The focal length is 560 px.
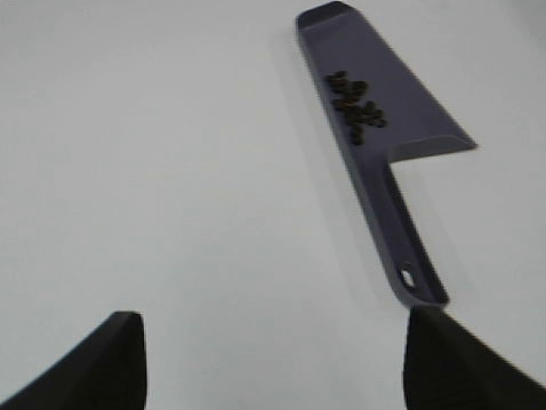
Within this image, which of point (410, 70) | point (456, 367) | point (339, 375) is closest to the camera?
point (456, 367)

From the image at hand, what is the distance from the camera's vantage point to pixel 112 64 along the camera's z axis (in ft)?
1.529

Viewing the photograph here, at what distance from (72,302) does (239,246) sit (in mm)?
108

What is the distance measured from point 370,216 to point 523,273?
0.329 ft

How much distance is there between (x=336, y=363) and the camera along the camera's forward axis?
0.325 meters

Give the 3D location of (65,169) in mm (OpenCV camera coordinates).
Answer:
(-149, -25, 406)

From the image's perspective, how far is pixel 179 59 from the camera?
0.469 m

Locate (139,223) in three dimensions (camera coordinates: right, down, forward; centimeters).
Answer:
(-9.0, 1.2, 37.9)

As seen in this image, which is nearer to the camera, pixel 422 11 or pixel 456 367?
pixel 456 367

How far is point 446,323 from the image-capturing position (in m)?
0.107

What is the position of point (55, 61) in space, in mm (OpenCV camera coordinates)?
(-180, -119, 469)

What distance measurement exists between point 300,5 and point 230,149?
0.176 m

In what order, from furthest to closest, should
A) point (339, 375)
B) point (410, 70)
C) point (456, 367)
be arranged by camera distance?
point (410, 70) → point (339, 375) → point (456, 367)

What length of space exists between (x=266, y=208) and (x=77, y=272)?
0.424ft

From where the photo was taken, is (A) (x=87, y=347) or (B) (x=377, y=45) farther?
(B) (x=377, y=45)

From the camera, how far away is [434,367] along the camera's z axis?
10.3 cm

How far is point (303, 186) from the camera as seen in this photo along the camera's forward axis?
1.297 ft

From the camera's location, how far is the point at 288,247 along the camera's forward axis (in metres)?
0.368

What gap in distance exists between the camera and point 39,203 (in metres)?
0.389

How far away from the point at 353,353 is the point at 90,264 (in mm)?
174

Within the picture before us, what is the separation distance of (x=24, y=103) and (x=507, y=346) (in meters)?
0.384

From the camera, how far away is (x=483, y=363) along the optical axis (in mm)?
93

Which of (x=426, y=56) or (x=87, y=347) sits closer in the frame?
(x=87, y=347)
